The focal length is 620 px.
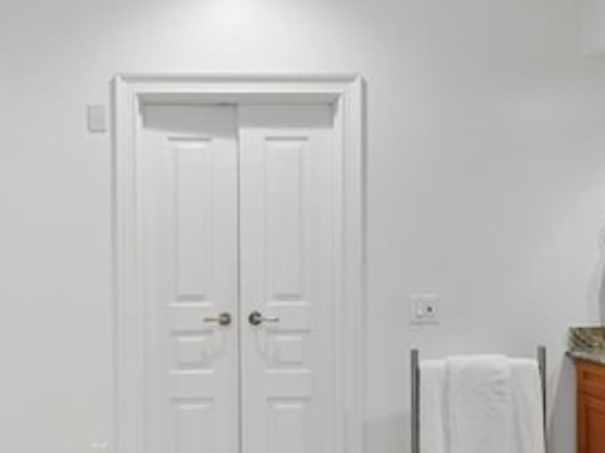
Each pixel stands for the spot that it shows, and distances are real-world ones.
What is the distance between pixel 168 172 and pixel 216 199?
25cm

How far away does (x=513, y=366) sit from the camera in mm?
2654

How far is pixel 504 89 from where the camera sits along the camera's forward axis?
9.48 ft

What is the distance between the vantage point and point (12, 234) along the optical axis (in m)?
2.51

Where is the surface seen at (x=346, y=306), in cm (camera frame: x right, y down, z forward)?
(18, 35, 273)

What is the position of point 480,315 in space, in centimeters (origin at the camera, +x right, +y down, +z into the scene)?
(76, 40, 283)

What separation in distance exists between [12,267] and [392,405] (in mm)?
1739

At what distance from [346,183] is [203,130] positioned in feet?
2.24

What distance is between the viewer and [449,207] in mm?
2830

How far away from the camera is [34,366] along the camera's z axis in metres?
2.50

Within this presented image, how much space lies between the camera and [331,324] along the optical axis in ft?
9.32

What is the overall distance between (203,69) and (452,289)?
56.5 inches

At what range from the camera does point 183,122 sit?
279cm

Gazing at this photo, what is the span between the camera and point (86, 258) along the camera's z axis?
2.56m

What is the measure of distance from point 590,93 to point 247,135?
1521 mm

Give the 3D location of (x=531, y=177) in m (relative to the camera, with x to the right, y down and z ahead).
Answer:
(0.98, -0.21, 2.89)

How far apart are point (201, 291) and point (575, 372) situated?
5.53 ft

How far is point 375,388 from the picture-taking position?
8.99 feet
